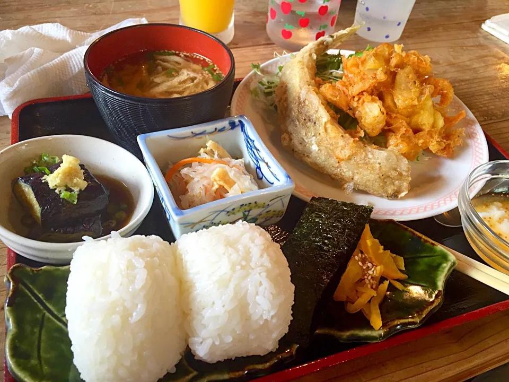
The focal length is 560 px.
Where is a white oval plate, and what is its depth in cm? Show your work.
Location: (424, 173)
Edges: (231, 112), (460, 184)
Size in the image = √((460 − 231)² + (184 − 112)²) = 240 px
Actual size ≈ 20.1 cm
Distance from the camera = focal length × actual size ÷ size in the image = 560 × 20.1 ÷ 240 = 46.9 cm
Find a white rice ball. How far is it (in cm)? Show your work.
Location: (234, 291)
Edges: (227, 224), (240, 356)
Size in the image = √((240 − 227)² + (356 − 224)²) = 133 px
Actual size ≈ 7.7 cm
Distance from the camera = focal length × actual size ÷ size in the image = 560 × 7.7 ÷ 133 = 32.4 cm
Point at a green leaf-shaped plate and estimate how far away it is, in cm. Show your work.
Location: (396, 301)
Edges: (347, 341), (436, 244)
Size in the image = √((436 − 347)² + (341 − 244)²) = 132 px
Actual size ≈ 8.7 cm
Distance from the camera = focal length × actual size ÷ size in the image = 560 × 8.7 ÷ 132 = 36.9 cm
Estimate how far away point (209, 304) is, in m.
0.324
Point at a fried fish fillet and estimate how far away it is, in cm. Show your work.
Location: (328, 133)
Edges: (285, 64), (384, 197)
Size in the image = √((384 − 285)² + (197 − 64)²) = 166 px
Actual size ≈ 13.1 cm
Distance from the camera = focal length × actual size ÷ size in the image = 560 × 13.1 ÷ 166 = 44.2 cm
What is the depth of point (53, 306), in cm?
33.7
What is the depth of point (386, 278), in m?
0.382
